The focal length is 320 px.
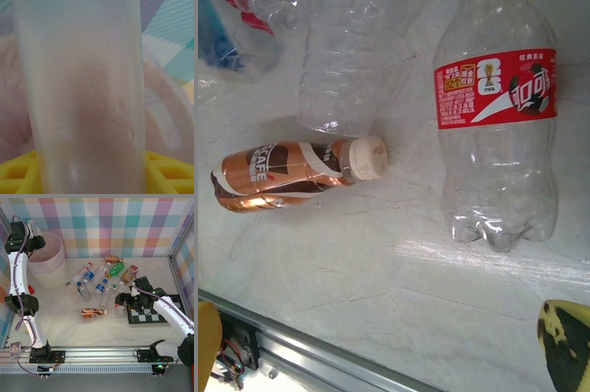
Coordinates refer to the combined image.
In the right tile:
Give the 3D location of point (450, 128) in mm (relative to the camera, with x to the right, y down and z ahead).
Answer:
(29, -34, 166)

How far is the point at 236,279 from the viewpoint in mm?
425

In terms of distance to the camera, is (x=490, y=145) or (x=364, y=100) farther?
(x=364, y=100)

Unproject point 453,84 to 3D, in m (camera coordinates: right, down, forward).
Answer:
(0.029, -0.054, 0.158)

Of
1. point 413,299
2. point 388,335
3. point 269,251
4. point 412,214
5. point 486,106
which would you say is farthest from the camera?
point 269,251

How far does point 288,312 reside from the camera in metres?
0.381

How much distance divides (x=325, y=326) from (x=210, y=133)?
0.871ft

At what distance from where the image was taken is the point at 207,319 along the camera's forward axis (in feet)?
0.277

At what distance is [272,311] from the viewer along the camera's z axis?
0.398 m

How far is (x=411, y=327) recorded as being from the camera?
287 millimetres

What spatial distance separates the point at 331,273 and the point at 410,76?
204 mm

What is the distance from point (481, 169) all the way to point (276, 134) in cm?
22.6

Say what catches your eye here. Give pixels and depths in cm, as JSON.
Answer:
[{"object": "red-labelled bottle", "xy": [495, 122], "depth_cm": 15.2}]

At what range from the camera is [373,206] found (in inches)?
10.87

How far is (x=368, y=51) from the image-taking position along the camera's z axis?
0.242 meters

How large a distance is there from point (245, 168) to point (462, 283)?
0.199 metres

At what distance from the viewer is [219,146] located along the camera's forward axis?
37.1 centimetres

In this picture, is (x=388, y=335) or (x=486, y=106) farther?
(x=388, y=335)
